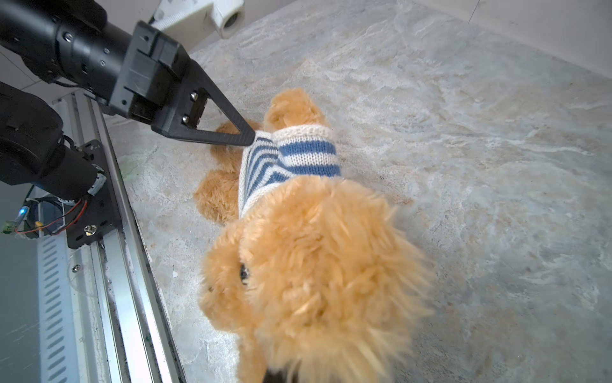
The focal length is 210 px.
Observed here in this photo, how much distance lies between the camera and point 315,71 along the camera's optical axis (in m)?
0.428

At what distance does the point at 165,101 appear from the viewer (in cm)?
18.7

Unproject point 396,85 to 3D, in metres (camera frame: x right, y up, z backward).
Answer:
(0.180, 0.198, -0.381)

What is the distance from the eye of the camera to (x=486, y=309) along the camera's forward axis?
0.220m

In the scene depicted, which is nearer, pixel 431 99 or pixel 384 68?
pixel 431 99

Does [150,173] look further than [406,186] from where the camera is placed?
Yes

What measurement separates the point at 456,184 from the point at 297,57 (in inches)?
14.90

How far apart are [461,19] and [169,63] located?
580 mm

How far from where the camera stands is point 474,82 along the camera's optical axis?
362 mm

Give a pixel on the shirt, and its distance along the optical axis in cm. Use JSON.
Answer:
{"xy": [291, 159], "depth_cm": 15.4}

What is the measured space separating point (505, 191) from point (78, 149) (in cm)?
67.6

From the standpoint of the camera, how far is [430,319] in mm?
222

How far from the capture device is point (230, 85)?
17.43 inches

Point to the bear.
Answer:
[315, 265]

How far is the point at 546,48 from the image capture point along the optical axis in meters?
0.384

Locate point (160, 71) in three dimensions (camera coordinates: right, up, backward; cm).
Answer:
(-10.4, 9.8, -16.8)

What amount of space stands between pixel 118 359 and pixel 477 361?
1.230 ft

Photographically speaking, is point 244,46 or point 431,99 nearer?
point 431,99

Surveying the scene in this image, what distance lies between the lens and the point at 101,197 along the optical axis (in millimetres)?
338
